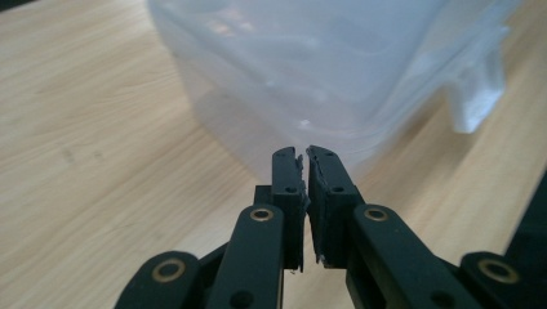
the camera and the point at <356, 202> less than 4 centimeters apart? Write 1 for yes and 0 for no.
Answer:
0
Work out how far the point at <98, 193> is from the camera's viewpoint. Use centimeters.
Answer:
23.2 centimeters
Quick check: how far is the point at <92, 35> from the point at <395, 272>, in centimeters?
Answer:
42.3 centimeters
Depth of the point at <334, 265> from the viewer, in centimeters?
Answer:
8.2 centimeters
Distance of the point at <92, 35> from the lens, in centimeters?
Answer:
34.7 centimeters
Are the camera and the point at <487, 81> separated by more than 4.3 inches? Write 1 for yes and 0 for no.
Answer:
1
